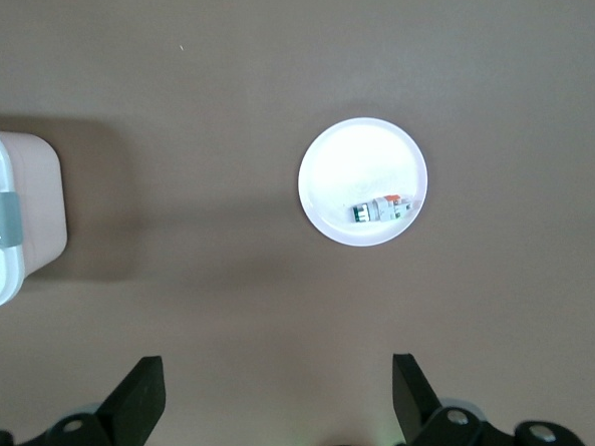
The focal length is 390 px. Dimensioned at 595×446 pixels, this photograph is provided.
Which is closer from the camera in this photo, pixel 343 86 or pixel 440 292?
pixel 343 86

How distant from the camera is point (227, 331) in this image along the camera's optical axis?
2.091 feet

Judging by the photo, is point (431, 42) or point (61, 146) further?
point (61, 146)

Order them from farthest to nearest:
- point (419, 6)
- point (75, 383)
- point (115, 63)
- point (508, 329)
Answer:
point (75, 383)
point (508, 329)
point (115, 63)
point (419, 6)

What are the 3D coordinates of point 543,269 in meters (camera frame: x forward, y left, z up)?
(0.586, -0.378, -0.071)

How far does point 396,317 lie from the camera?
2.021 ft

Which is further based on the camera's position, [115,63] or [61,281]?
[61,281]

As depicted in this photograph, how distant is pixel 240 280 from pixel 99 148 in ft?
0.953

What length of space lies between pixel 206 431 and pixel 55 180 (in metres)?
0.483

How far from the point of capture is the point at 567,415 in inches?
25.09

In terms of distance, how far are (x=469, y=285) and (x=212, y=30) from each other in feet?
1.757

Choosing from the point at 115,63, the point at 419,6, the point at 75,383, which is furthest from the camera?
the point at 75,383

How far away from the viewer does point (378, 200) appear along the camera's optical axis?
0.555 m

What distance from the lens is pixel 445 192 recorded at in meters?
0.570

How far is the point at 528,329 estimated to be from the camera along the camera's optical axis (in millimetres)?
608

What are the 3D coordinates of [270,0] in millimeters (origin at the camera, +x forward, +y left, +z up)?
(528, 37, 305)

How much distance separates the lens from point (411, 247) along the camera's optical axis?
59.0 centimetres

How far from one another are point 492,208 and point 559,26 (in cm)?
26.1

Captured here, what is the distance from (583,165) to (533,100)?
4.84 inches

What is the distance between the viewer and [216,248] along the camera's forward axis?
60.8 centimetres

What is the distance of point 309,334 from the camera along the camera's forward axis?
63.0 centimetres

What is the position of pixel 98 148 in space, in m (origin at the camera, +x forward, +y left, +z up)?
(0.584, 0.298, 0.111)

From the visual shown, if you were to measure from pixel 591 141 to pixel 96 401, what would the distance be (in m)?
0.893
